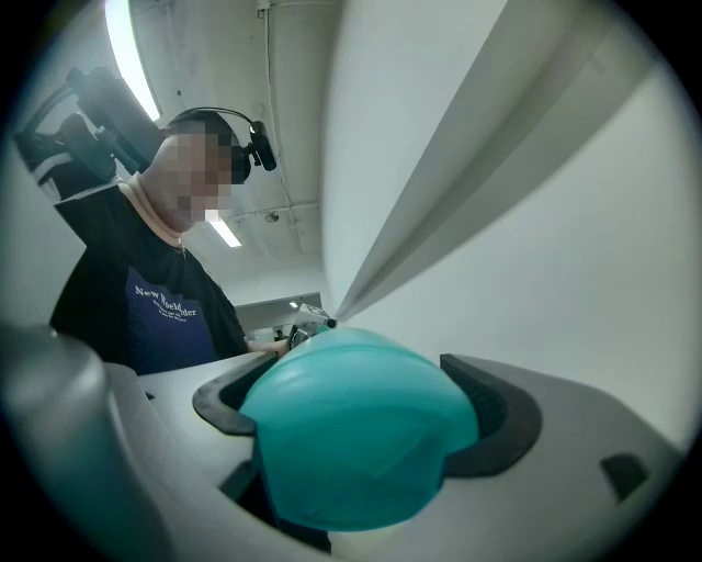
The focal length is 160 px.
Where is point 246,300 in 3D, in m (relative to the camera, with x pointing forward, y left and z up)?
(3.137, 2.315, -0.490)

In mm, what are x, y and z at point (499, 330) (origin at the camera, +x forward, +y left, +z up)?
(313, -345, -129)

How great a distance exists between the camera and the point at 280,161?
1456 millimetres

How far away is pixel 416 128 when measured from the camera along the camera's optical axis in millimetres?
260

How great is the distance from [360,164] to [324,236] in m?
1.753

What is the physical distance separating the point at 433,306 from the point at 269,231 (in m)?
3.098

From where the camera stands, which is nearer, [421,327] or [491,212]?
[491,212]

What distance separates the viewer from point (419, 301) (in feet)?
2.088

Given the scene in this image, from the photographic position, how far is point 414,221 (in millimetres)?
515

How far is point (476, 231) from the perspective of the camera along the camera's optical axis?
344 mm

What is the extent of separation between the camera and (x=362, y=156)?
1.795 feet

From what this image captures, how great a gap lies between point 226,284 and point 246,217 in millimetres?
1821

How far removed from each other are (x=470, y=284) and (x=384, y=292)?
1.957ft

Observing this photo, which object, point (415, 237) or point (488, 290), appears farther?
point (415, 237)

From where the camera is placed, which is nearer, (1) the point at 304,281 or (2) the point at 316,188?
(2) the point at 316,188

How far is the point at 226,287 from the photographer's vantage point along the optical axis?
315.6 cm

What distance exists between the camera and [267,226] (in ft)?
8.863

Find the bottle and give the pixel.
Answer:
(357, 439)
